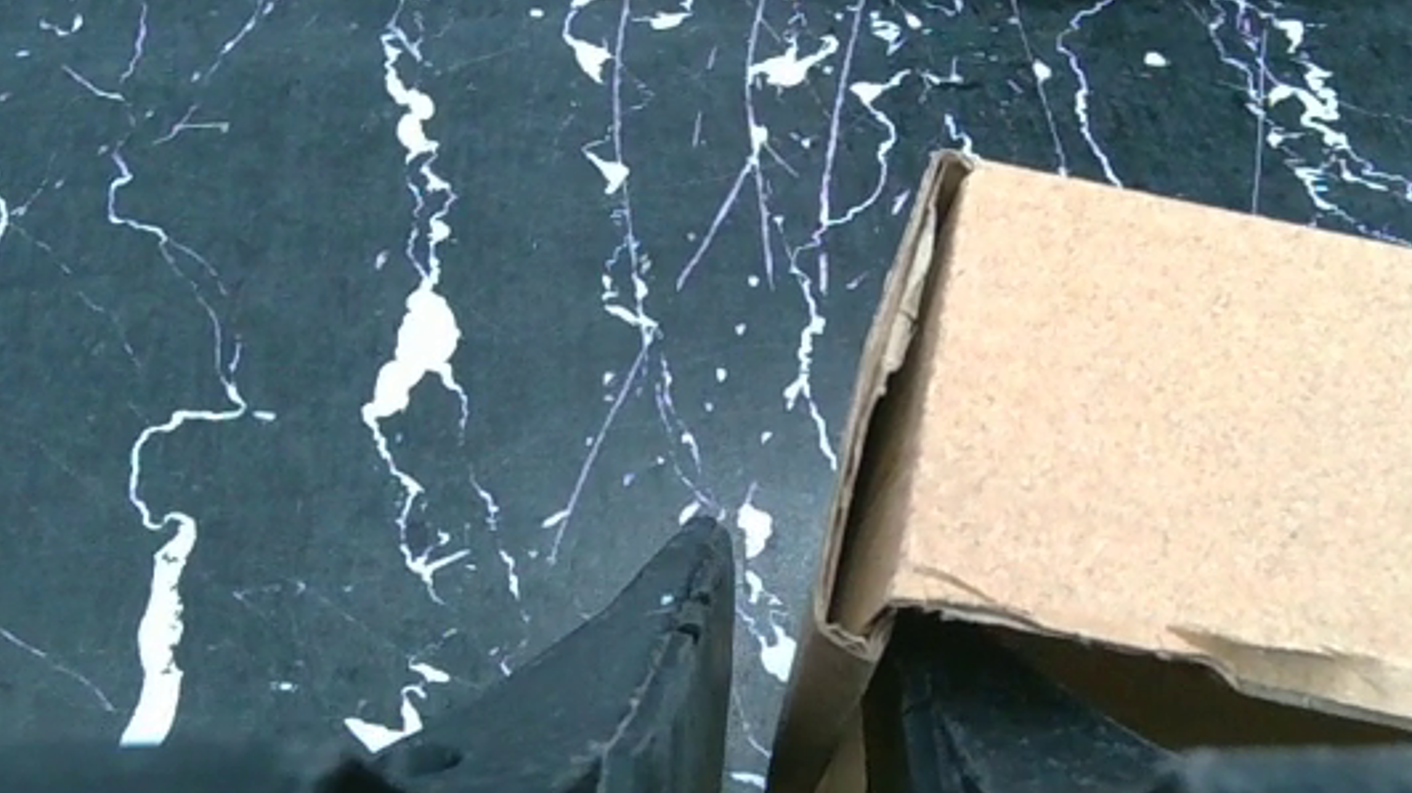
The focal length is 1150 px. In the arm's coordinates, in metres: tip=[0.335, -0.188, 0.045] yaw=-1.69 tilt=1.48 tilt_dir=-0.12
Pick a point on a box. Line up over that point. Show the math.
Box: pixel (1354, 489)
Where the gripper would land: (777, 652)
Error right in the image ≈ 0.040 m
Error up in the image ≈ -0.024 m, after correcting for the viewing angle (in raw pixels, the point is above the landing spot)
Image right, in the arm's axes = (cos(yaw), sin(yaw)) = (cos(-1.69), sin(-1.69)) = (-0.119, -0.993)
Image up, in the arm's axes = (-sin(yaw), cos(yaw)) = (0.993, -0.119)
Move = error right × image right + error up × image up = 0.040 × (-0.119, -0.993) + (-0.024) × (0.993, -0.119) = (-0.029, -0.037) m
New position = tip + move = (0.335, -0.188) + (-0.029, -0.037) = (0.306, -0.225) m
Distance to move = √((-0.029)² + (-0.037)²) = 0.047 m
Lined up already (within 0.02 m)? 0.047 ≥ 0.02, so no
